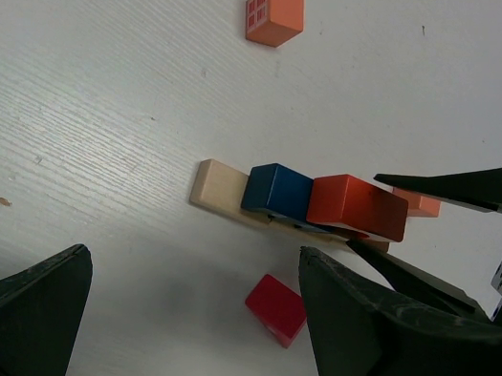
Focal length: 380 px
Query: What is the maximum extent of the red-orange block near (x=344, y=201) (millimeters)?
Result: 65 mm
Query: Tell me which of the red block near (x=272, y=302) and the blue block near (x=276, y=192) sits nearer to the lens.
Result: The blue block
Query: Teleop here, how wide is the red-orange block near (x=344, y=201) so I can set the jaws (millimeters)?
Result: 31 mm
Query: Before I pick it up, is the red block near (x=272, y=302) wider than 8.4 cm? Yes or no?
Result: No
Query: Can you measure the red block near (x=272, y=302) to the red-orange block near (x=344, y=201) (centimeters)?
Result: 9.5 cm
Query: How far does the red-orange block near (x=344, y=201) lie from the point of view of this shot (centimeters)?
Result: 22.1 cm
